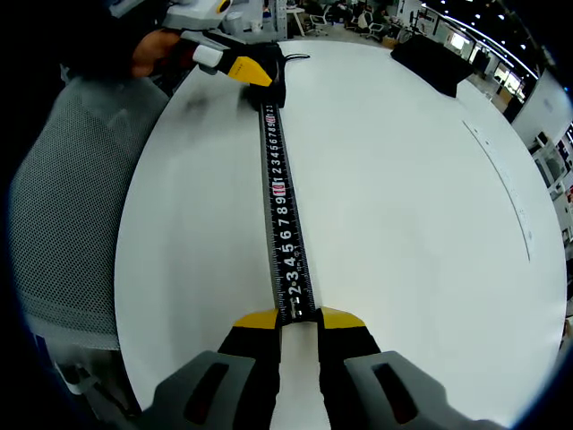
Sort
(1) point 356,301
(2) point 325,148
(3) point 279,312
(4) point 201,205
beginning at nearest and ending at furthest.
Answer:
1. (3) point 279,312
2. (1) point 356,301
3. (4) point 201,205
4. (2) point 325,148

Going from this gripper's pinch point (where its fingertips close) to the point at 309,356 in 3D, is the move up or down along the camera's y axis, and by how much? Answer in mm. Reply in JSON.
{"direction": "down", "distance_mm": 37}

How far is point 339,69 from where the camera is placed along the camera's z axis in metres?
0.28

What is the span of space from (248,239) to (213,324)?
7.6 centimetres

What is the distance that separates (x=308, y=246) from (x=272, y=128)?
131 millimetres

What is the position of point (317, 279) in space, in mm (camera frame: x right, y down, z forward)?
(17, 44, 135)

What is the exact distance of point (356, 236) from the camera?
14.7cm

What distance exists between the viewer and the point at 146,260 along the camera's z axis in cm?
14.4

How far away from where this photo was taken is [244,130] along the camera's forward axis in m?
0.20

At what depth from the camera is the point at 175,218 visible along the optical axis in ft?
0.53

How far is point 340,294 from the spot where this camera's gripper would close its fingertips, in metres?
0.03

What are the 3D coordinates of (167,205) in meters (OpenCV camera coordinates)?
(-0.131, -0.015, 0.167)

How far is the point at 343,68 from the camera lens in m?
0.28

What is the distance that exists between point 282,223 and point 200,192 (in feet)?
0.30

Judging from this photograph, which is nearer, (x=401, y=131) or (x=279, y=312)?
(x=279, y=312)

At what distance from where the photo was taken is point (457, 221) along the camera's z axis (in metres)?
0.15

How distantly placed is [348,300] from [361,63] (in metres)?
0.46

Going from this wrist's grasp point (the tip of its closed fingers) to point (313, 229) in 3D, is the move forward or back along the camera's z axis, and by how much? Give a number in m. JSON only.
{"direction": "forward", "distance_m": 0.025}

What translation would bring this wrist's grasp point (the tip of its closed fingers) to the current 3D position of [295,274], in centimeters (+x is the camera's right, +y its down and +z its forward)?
(-0.2, -2.5, 0.0)

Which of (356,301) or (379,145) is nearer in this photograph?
(356,301)

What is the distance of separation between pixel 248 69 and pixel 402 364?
0.26 meters

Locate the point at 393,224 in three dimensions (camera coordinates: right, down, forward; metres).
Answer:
(0.087, 0.004, 0.150)

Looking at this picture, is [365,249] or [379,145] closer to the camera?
[365,249]

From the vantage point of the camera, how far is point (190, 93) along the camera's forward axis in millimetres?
269

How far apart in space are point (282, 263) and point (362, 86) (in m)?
0.30

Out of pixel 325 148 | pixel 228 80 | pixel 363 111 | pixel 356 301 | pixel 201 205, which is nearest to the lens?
pixel 356 301

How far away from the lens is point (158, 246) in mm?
149
